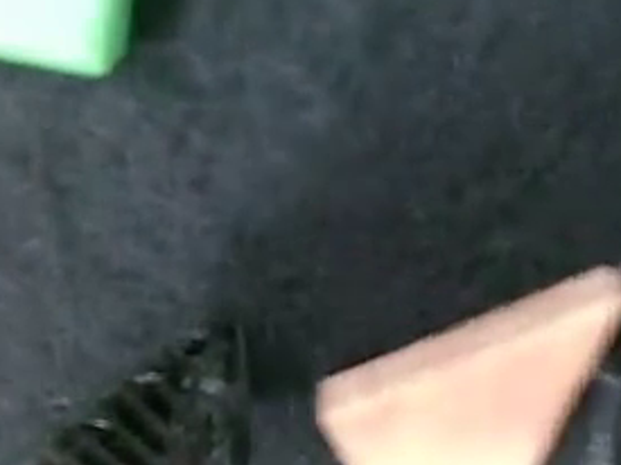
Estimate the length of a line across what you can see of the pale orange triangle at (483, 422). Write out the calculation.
Real size ≈ 2.2 cm
Edge pixels: (373, 362), (547, 457)
Apparent size = sqrt((547 - 373)^2 + (457 - 362)^2) = 198 px
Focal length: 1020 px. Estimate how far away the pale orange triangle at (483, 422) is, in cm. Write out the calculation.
Depth = focal length * real size / apparent size = 1020 * 2.2 / 198 = 11.3 cm
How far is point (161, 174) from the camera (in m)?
0.108
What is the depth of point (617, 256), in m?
0.109
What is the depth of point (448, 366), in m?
0.111
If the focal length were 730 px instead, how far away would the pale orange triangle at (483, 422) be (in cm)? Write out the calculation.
Depth = focal length * real size / apparent size = 730 * 2.2 / 198 = 8.1 cm
